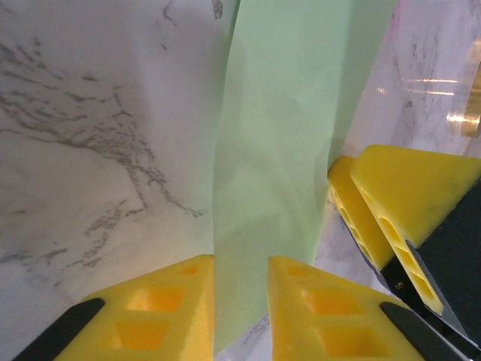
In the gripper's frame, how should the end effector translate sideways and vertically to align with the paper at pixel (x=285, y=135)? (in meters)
To line the gripper up with the paper at pixel (x=285, y=135) in its own frame, it should move 0.017 meters to the right and 0.030 meters up.
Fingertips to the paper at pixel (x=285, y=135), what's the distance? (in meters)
The fingertips are 0.055 meters from the paper at pixel (x=285, y=135).
